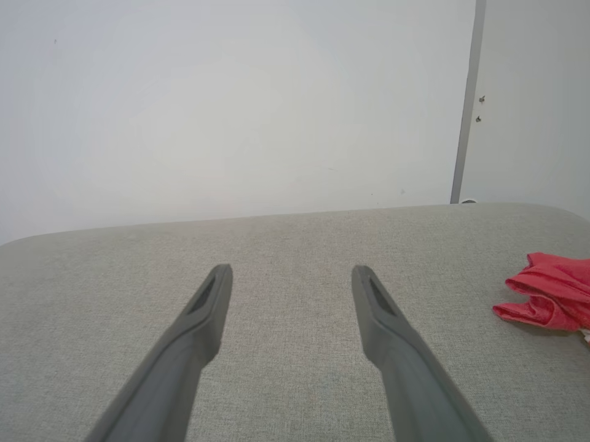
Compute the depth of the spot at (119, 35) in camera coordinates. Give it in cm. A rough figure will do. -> Roughly 55 cm.
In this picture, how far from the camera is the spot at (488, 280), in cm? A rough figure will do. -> Roughly 30 cm.
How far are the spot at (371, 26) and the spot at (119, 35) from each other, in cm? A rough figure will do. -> Roughly 44 cm.
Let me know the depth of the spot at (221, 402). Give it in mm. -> Roughly 223 mm.
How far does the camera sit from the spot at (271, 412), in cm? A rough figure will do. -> Roughly 21 cm.
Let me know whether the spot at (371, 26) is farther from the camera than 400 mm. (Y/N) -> Y.
